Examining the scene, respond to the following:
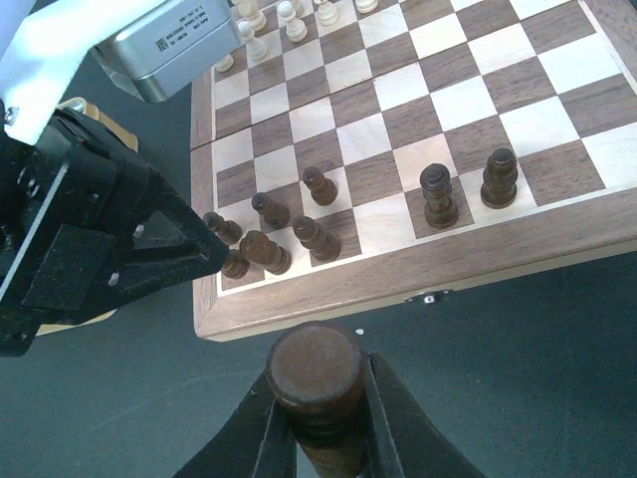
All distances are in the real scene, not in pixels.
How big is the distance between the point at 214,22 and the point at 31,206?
0.081 m

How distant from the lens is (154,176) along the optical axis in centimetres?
13.6

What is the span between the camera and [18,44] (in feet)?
0.388

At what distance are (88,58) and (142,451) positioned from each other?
441mm

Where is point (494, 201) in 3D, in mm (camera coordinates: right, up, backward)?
(90, 19, -194)

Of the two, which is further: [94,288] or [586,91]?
[586,91]

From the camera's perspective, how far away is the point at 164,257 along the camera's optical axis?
0.180 metres

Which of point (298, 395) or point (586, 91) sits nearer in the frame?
point (298, 395)

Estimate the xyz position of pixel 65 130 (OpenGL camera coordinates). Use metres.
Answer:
(-0.073, 0.032, -0.113)

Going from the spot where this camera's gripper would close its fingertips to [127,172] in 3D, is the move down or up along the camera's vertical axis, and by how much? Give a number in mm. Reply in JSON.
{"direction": "up", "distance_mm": 54}

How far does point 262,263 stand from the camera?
0.214 meters

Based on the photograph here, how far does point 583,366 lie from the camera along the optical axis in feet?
0.600

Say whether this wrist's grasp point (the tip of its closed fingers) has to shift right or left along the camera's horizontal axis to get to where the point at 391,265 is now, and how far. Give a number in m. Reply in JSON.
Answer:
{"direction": "right", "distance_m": 0.039}

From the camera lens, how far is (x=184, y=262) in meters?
0.181

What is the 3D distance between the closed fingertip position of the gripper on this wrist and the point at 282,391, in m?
0.035

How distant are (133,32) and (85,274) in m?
0.074

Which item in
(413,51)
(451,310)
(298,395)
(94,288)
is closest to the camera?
(298,395)

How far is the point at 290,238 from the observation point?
0.783 ft

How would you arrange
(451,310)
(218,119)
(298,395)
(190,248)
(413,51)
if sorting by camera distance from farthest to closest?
(218,119)
(413,51)
(451,310)
(190,248)
(298,395)

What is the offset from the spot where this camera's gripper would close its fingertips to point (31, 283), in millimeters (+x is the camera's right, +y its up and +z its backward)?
(-79, 22, -9)

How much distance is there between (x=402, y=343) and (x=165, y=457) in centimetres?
16.7

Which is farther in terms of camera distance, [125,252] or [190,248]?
[190,248]

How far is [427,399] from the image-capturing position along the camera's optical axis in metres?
0.203

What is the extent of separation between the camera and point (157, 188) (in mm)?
140

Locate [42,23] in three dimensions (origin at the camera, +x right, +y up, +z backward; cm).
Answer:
(-8.2, 6.5, -11.6)

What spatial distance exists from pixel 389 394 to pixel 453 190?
0.164 metres

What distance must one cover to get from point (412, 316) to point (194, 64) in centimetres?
16.6
